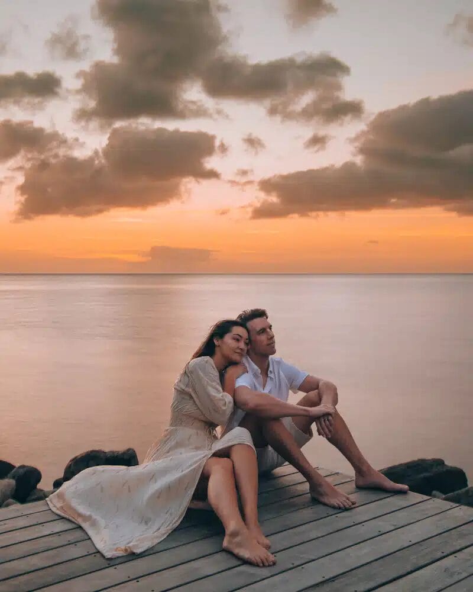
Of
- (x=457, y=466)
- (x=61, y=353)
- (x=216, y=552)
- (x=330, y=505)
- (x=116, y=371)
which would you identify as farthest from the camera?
(x=61, y=353)

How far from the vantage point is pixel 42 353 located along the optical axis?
22.3 m

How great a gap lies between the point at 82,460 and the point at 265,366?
3.01m

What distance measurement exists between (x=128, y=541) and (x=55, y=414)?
987 centimetres

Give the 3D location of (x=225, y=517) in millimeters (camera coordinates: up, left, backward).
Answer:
(-1338, 66, -3846)

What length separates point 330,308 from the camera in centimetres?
4928

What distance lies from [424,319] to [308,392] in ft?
106

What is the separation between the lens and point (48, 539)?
3955mm

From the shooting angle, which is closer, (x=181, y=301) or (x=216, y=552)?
(x=216, y=552)

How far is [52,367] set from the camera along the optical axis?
19.3 m

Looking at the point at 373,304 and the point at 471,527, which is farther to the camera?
the point at 373,304

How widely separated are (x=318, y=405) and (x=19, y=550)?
2.35 m

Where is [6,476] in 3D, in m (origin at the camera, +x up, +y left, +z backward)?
(-2.12, 2.71, -7.46)

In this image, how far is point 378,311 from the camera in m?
45.2

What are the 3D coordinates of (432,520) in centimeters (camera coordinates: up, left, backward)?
(-151, -132, -428)

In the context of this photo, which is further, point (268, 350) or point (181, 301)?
point (181, 301)

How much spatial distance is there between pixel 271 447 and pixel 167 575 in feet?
6.06

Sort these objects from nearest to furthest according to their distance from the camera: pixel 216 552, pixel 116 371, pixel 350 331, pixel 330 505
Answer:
pixel 216 552
pixel 330 505
pixel 116 371
pixel 350 331

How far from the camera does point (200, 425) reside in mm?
4562

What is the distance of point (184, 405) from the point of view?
15.0 ft

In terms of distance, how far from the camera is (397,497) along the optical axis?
4.75 m

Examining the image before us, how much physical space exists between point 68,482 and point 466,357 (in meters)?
18.7

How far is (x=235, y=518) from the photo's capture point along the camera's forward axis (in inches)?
150
